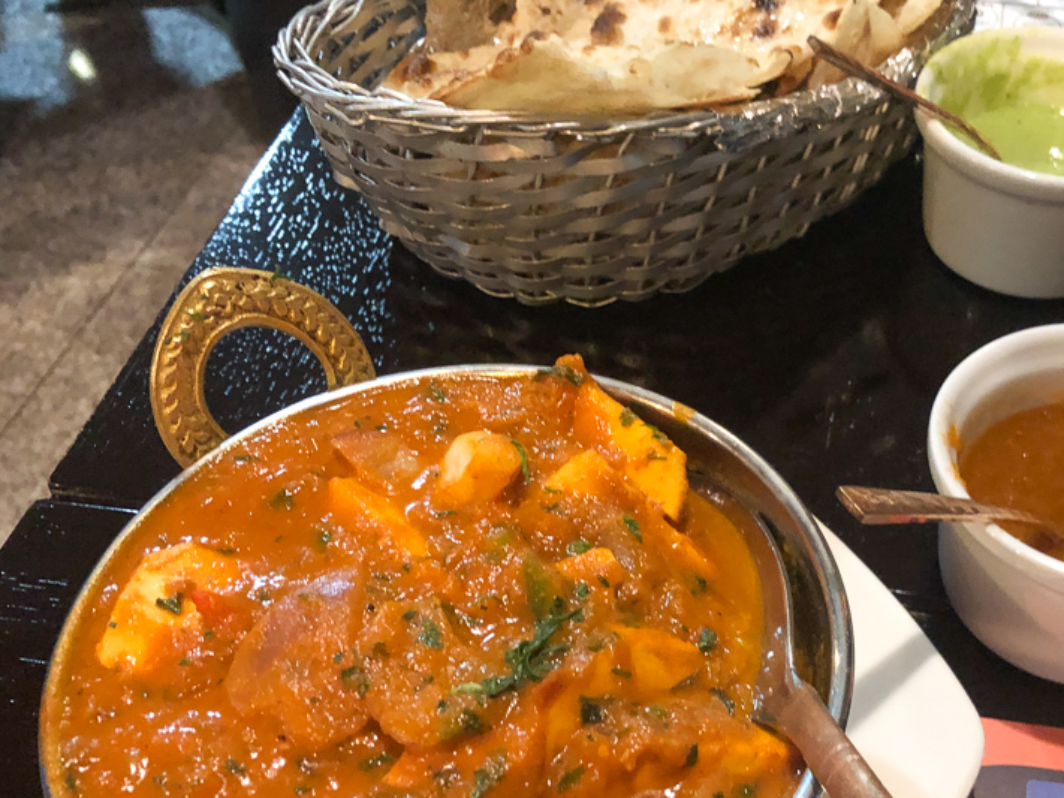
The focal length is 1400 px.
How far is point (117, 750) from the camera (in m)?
0.263
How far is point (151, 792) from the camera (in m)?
0.258
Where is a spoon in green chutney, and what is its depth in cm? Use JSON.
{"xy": [901, 92], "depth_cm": 36.7}
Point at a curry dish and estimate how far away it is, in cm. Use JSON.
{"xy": [424, 693], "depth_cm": 26.1}
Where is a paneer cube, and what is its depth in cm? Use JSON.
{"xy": [163, 607], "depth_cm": 27.5}
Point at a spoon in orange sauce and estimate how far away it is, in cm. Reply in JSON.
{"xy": [936, 511], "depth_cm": 28.6}
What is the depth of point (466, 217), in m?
0.362
